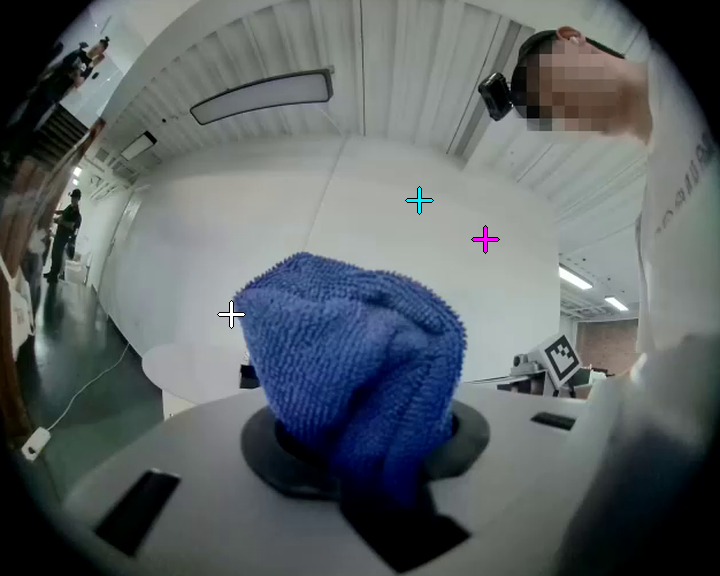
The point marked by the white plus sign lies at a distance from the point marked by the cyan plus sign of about 142.5 centimeters.
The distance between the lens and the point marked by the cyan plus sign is 103.6 centimeters.
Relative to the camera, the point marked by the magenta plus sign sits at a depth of 96.6 centimeters.
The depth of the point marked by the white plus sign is 96.0 centimeters.
